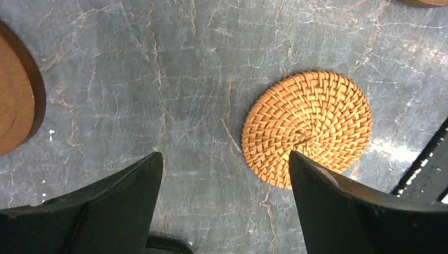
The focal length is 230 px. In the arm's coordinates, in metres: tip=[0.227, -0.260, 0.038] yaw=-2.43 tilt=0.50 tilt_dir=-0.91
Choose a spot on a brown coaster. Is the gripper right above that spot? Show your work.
Brown coaster: pixel (308, 118)
Where the gripper would land: (223, 138)
Error right in the picture ≈ 0.063 m
Error up in the picture ≈ 0.016 m
Picture right, in the arm's axes = (cos(yaw), sin(yaw)) = (cos(-2.43), sin(-2.43)) = (-0.757, -0.653)
Picture up, in the arm's axes = (-sin(yaw), cos(yaw)) = (0.653, -0.757)
Move = error right * picture right + error up * picture up = 0.063 * (-0.757, -0.653) + 0.016 * (0.653, -0.757) = (-0.037, -0.053) m
Target = tip + move = (0.227, -0.260) + (-0.037, -0.053) = (0.190, -0.313) m
Distance to move = sqrt((-0.037)^2 + (-0.053)^2) = 0.065 m
Lined up (within 0.02 m)? 0.065 >= 0.02, so no
